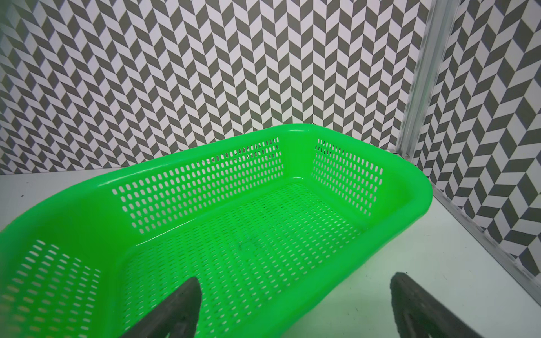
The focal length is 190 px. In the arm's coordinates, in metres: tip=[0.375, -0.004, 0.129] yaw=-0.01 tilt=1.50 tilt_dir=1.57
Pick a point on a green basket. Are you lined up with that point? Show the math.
Green basket: at (263, 211)
Going straight down, the gripper lands at: (286, 322)
Error right in the picture ≈ -0.038 m
Error up in the picture ≈ 0.184 m
Picture right, in the arm's axes = (cos(yaw), sin(yaw)) = (cos(-0.01), sin(-0.01)) = (1.000, -0.010)
Picture up, in the arm's axes = (-sin(yaw), cos(yaw)) = (0.010, 1.000)
Move = error right · picture right + error up · picture up = -0.038 · (1.000, -0.010) + 0.184 · (0.010, 1.000) = (-0.036, 0.184) m
Goal = tip + move = (0.375, -0.004) + (-0.036, 0.184) = (0.339, 0.180) m
Length of the move = √((-0.036)² + 0.184²) = 0.187 m
Lined up (within 0.02 m)? 0.187 ≥ 0.02, so no
